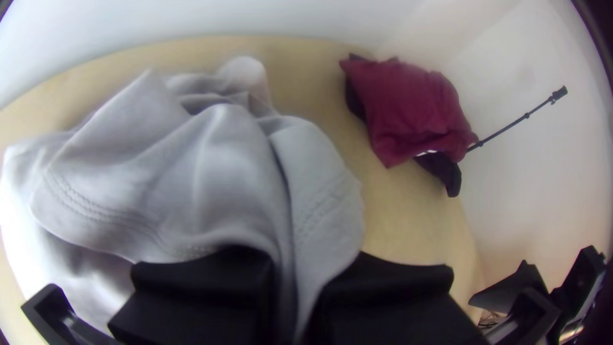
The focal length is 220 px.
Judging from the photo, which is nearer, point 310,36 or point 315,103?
point 315,103

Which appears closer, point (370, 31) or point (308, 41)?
point (308, 41)

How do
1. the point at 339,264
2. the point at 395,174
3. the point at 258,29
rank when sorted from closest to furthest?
the point at 339,264 → the point at 395,174 → the point at 258,29

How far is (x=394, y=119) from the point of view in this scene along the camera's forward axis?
274 millimetres

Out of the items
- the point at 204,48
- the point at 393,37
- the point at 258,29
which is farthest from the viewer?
the point at 393,37

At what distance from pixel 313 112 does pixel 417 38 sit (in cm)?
72.8

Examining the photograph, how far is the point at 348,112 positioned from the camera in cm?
31.0

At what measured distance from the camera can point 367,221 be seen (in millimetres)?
248

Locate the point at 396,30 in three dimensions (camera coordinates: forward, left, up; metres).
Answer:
(0.602, -0.381, 0.530)

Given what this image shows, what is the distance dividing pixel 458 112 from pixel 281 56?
0.334 m

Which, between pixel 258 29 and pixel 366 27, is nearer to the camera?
pixel 258 29

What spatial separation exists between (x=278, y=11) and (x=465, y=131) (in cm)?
44.3

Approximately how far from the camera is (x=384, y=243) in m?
0.248

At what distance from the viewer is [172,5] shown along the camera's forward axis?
22.7cm

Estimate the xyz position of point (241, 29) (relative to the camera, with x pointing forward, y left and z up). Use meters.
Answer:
(0.358, 0.099, 0.290)

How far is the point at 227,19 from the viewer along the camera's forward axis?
12.48 inches

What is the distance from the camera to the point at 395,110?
27.1 centimetres

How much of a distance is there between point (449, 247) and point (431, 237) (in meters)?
0.077

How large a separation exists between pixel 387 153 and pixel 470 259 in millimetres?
367

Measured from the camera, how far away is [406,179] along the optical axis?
31.8cm

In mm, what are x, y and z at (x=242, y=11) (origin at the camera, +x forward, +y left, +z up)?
(315, 88, 305)

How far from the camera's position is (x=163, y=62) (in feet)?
0.668

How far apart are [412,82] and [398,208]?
0.644ft
